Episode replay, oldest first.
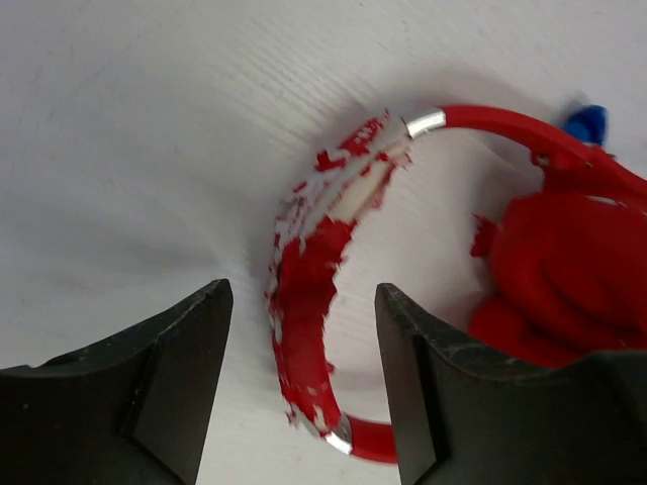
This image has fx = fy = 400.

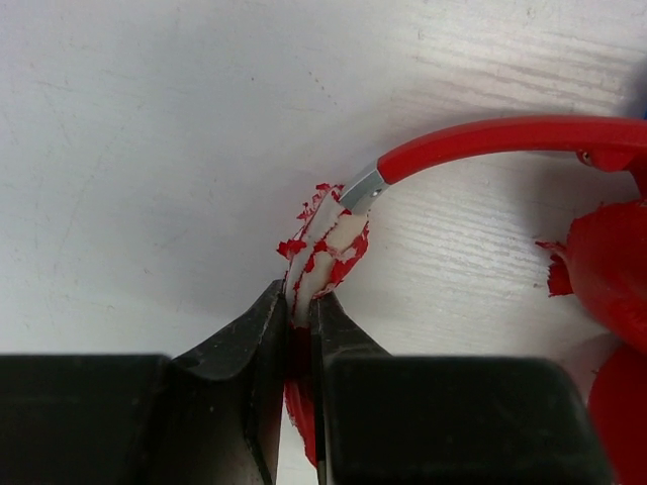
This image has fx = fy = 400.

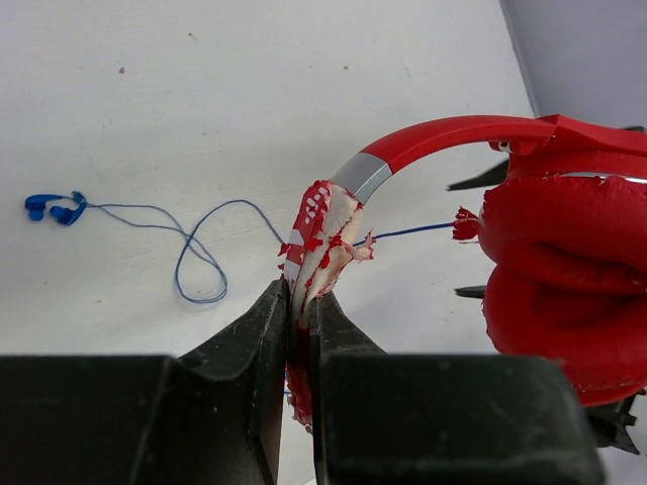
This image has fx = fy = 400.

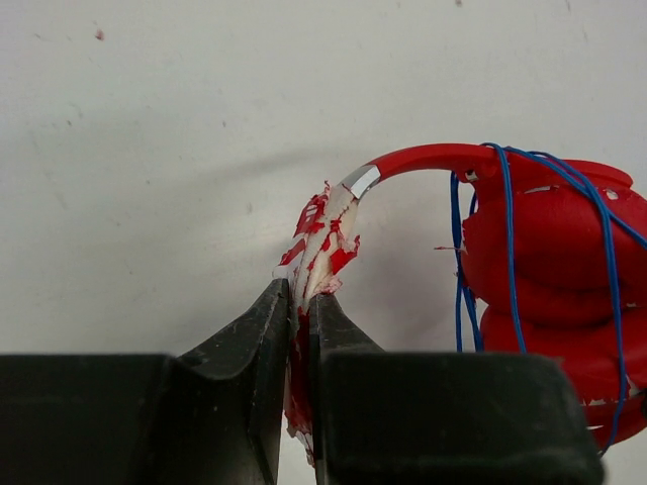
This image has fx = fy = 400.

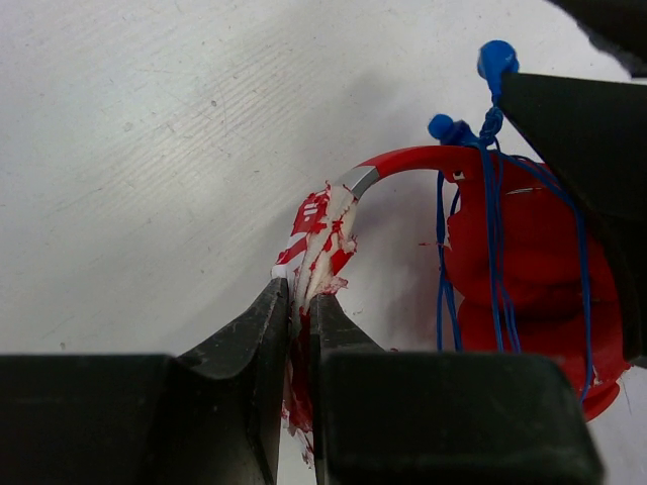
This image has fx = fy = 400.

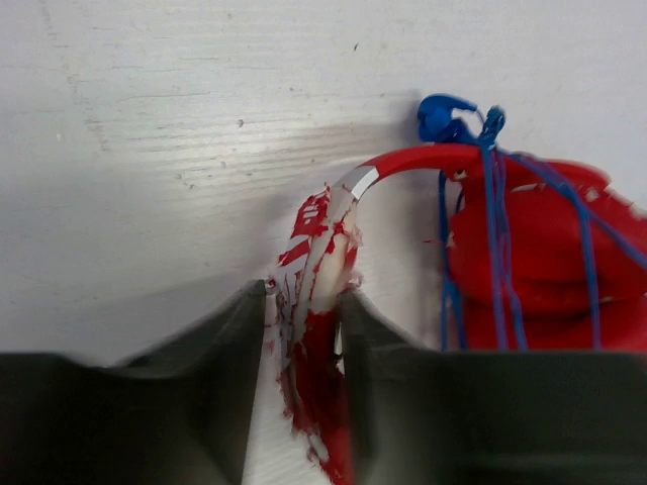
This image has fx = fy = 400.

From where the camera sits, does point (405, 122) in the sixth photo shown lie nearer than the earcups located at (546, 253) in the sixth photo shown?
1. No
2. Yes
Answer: 1
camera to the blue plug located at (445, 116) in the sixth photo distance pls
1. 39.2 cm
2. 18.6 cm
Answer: 2
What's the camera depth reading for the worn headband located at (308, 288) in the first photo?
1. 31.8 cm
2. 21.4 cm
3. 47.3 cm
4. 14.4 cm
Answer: 4
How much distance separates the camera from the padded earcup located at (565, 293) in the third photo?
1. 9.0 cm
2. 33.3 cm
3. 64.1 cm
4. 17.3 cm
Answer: 4
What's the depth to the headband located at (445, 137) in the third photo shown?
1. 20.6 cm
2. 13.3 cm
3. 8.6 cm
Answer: 2
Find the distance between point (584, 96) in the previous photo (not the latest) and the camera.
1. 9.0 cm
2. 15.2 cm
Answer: 2
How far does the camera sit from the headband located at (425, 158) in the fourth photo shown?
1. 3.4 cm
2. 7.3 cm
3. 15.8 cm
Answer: 3
